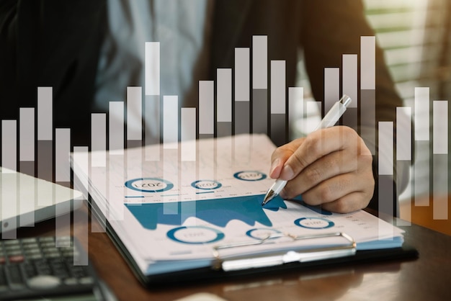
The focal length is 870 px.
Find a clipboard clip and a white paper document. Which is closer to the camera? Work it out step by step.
Clipboard clip: at (282, 255), depth ≈ 68.7 cm
White paper document: at (214, 207), depth ≈ 77.5 cm
Depths: 68.7 < 77.5
Closer to the camera: clipboard clip
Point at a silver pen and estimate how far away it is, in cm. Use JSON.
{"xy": [323, 124], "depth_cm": 82.4}
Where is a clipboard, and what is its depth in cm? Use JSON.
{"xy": [261, 261], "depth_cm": 68.2}
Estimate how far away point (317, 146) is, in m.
0.794
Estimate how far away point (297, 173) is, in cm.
79.8
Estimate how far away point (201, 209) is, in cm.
76.7
